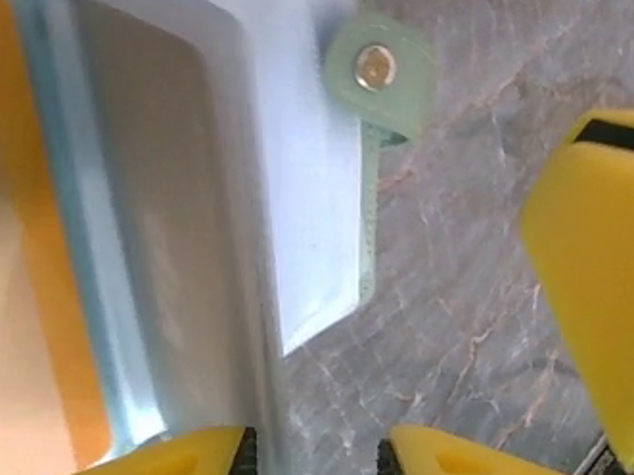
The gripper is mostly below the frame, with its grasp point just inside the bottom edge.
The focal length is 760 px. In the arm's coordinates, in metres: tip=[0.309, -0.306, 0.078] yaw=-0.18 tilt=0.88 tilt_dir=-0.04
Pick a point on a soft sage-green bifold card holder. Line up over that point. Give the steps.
Soft sage-green bifold card holder: pixel (41, 169)
Spot straight below the gripper: (72, 318)
Error right in the picture ≈ -0.002 m
Error up in the picture ≈ 0.027 m
Picture right, in the arm's axes = (cos(yaw), sin(yaw)) = (cos(-0.18), sin(-0.18)) = (0.984, -0.179)
Picture up, in the arm's axes = (-sin(yaw), cos(yaw)) = (0.179, 0.984)
Move = error right · picture right + error up · picture up = -0.002 · (0.984, -0.179) + 0.027 · (0.179, 0.984) = (0.003, 0.027) m
Target = tip + move = (0.309, -0.306) + (0.003, 0.027) = (0.312, -0.279) m
Distance to move = √(0.003² + 0.027²) = 0.027 m
Lined up already (within 0.02 m)? 0.027 ≥ 0.02, so no
